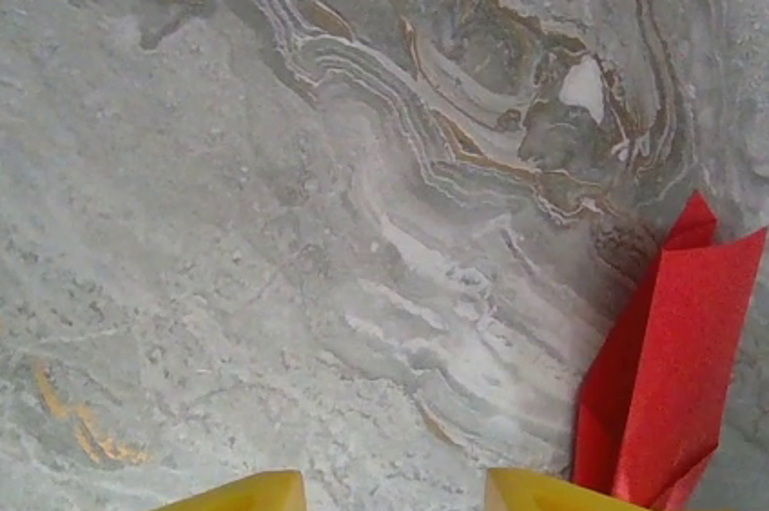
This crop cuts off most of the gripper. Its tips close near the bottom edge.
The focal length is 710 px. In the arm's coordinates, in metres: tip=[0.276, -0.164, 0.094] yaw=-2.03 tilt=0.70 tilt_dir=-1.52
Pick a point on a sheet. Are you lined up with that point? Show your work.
Sheet: at (673, 352)
Going straight down, the gripper lands at: (177, 364)
Error right in the image ≈ 0.173 m
Error up in the image ≈ -0.024 m
Image right, in the arm's axes = (cos(yaw), sin(yaw)) = (cos(-2.03), sin(-2.03)) = (-0.443, -0.896)
Image up, in the arm's axes = (-sin(yaw), cos(yaw)) = (0.896, -0.443)
Move = error right × image right + error up × image up = 0.173 × (-0.443, -0.896) + (-0.024) × (0.896, -0.443) = (-0.098, -0.144) m
New position = tip + move = (0.276, -0.164) + (-0.098, -0.144) = (0.178, -0.308) m
Distance to move = √((-0.098)² + (-0.144)²) = 0.174 m
Lined up (within 0.02 m)? 0.174 ≥ 0.02, so no
